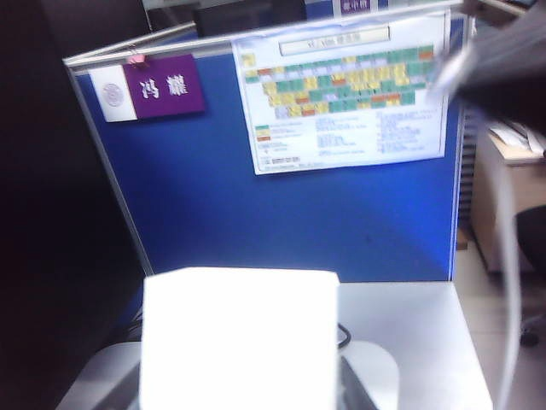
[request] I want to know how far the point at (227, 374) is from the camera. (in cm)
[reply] About 7.9 cm from the camera.
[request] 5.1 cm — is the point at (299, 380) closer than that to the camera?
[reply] no
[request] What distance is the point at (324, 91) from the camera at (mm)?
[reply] The camera is 556 mm from the point at (324, 91).
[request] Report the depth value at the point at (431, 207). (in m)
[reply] About 0.619 m from the camera.
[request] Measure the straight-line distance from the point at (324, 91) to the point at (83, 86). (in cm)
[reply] I get 38.7 cm.
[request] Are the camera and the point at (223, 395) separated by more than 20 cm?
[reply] no
